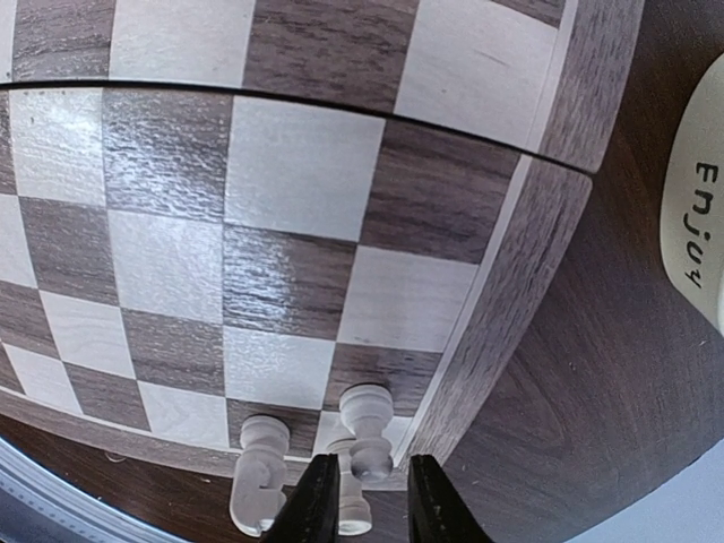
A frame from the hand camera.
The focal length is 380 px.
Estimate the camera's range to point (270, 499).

0.092 m.

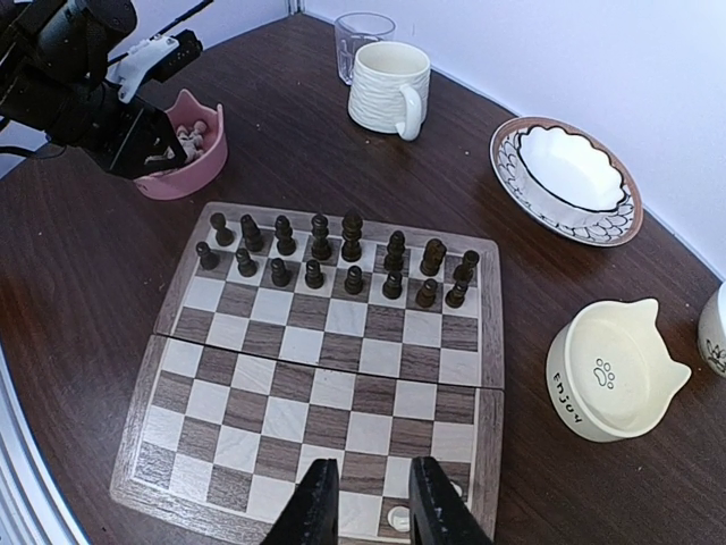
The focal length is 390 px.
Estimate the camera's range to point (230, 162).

0.422 m.

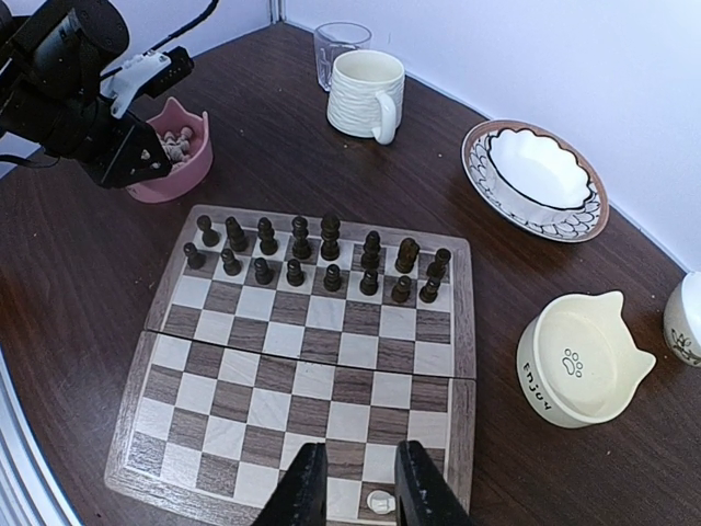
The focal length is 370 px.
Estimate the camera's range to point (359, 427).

0.262 m.

